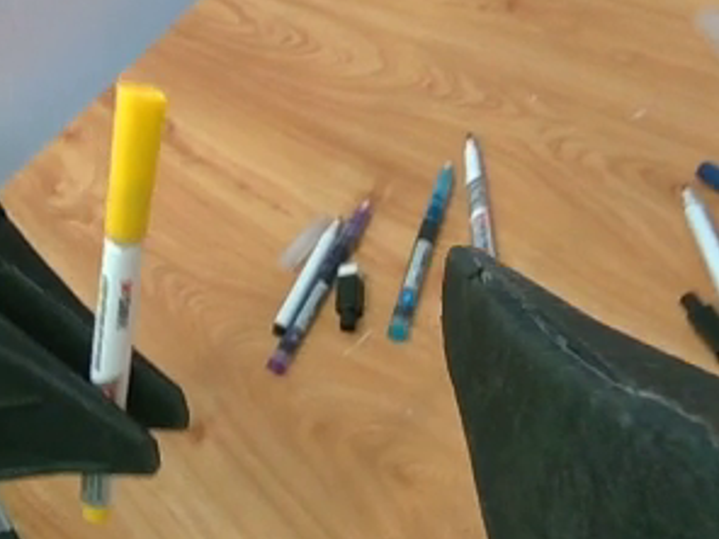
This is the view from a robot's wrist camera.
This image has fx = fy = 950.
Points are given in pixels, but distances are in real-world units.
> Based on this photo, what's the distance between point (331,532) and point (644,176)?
244 mm
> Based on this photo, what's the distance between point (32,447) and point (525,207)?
344 mm
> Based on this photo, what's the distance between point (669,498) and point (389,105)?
561 mm
